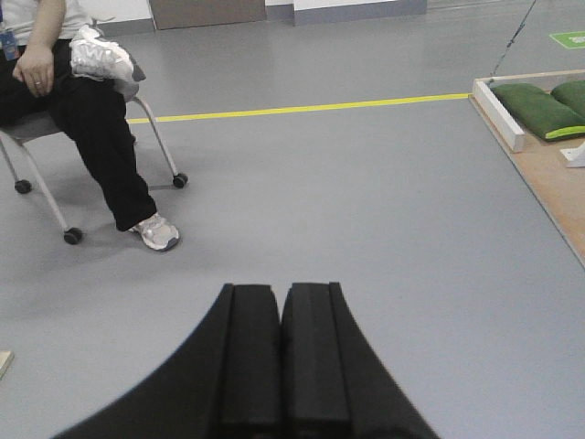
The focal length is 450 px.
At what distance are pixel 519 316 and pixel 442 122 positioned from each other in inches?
41.36

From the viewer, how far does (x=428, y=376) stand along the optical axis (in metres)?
1.037

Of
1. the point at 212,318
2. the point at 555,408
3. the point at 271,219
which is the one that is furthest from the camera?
the point at 271,219

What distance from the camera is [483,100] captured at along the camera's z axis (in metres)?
1.967

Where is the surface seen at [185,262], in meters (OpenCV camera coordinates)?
(-0.308, 0.201, 1.445)

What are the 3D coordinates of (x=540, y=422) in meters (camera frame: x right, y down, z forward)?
(0.526, 0.454, 0.926)

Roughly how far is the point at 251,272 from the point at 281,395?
4.230 ft

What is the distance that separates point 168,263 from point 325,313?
1385mm

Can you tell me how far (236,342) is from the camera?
0.112 meters

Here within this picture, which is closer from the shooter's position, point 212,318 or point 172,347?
point 212,318

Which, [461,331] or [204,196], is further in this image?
[204,196]

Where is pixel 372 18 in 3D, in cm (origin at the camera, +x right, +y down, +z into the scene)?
(65.7, -130.7, 331.1)

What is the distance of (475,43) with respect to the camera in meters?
2.689

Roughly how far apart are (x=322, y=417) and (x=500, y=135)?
194.4 centimetres

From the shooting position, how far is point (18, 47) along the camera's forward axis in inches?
57.10

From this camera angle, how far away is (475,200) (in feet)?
5.001

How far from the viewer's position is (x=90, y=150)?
1.352 metres

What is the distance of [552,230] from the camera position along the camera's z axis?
1371mm

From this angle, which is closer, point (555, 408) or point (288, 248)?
point (555, 408)

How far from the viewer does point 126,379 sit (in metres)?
1.123

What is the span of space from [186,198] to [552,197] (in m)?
1.261

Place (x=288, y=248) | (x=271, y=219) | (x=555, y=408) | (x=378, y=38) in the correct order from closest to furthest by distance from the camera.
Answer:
(x=555, y=408) → (x=288, y=248) → (x=271, y=219) → (x=378, y=38)

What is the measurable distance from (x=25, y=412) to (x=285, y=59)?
232.4 centimetres
